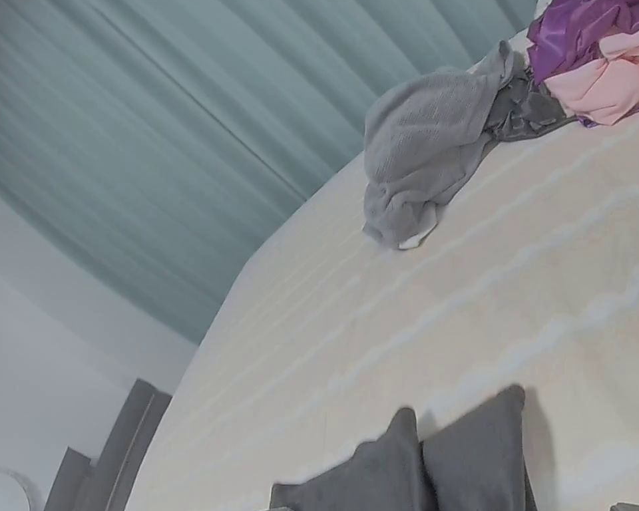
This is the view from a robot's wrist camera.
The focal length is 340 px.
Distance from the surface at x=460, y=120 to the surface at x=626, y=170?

22.0 centimetres.

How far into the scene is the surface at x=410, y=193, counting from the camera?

35.5 centimetres.

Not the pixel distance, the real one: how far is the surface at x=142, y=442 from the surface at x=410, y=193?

247.5 centimetres.

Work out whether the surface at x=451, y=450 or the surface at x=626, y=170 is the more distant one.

The surface at x=626, y=170.

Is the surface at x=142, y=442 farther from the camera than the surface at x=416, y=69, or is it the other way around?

The surface at x=142, y=442.

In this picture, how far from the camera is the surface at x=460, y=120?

37.7 centimetres.

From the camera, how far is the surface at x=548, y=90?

31.6 centimetres.

